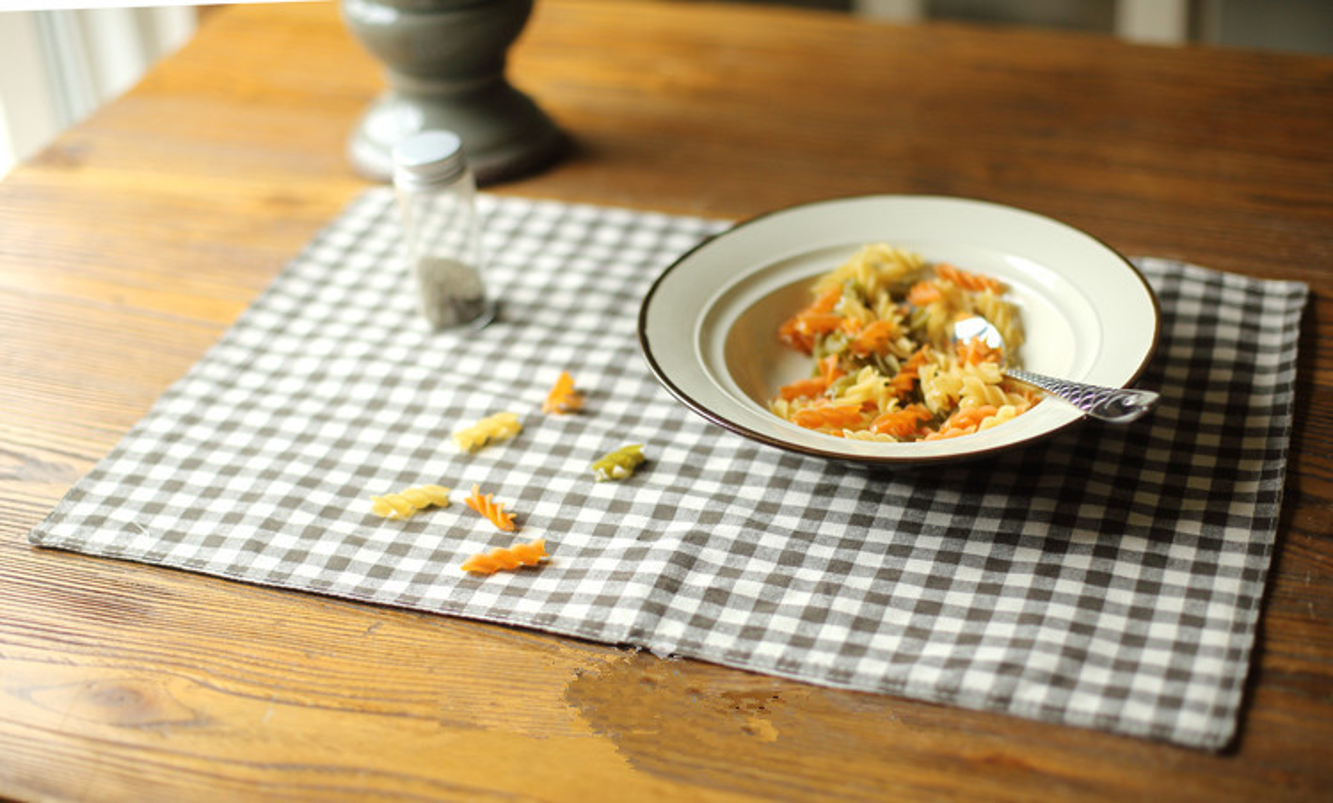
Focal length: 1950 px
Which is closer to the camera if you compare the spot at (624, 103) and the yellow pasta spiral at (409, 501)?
The nearer one is the yellow pasta spiral at (409, 501).
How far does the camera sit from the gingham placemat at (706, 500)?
It's about 810 mm away.
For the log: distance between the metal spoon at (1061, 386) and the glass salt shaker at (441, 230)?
About 322 mm apart.
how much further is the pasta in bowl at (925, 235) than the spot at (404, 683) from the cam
Something like 167 mm.
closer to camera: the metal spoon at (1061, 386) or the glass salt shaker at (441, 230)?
The metal spoon is closer to the camera.
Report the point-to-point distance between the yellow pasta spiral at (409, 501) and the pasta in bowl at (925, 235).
Just about 272 mm.
